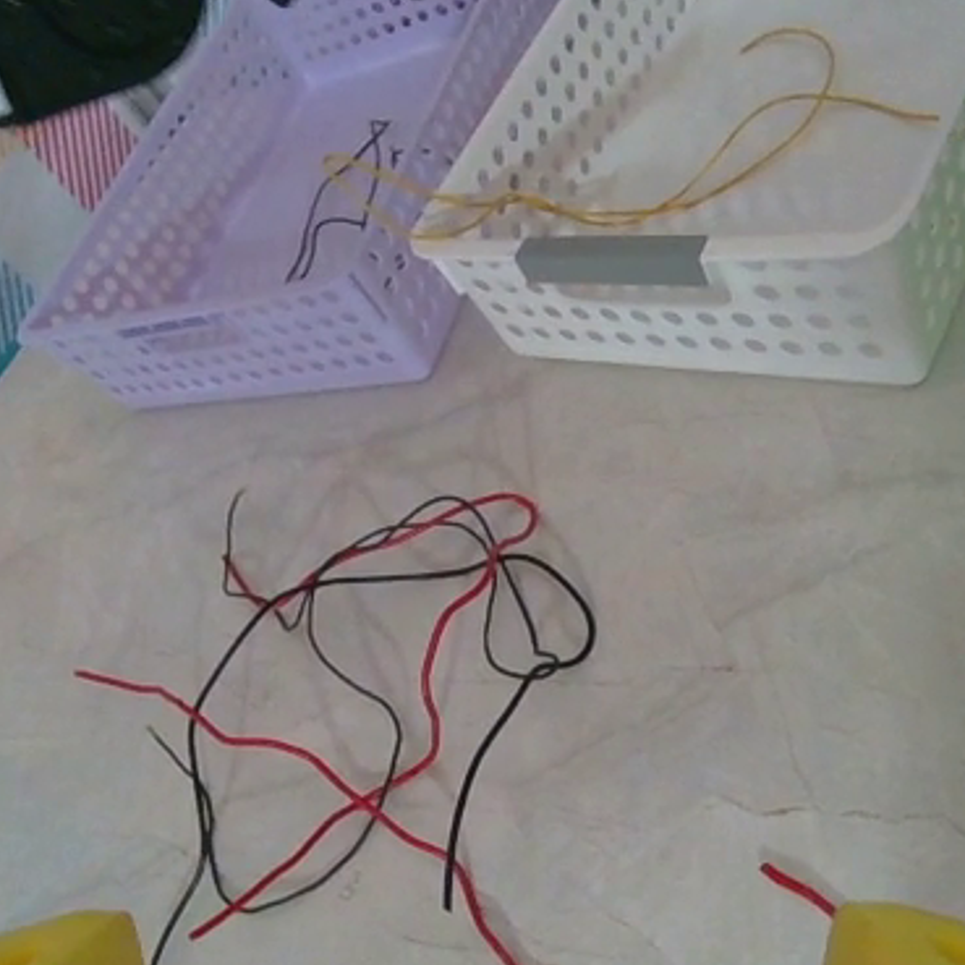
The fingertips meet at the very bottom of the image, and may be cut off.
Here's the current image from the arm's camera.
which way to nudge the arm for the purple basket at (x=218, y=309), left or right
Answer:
Left for the purple basket at (x=218, y=309).
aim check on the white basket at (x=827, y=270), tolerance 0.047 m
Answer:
Nope.
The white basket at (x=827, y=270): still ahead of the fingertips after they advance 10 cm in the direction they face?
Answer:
Yep.
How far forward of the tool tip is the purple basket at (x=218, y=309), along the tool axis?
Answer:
42.7 cm along the approach axis.
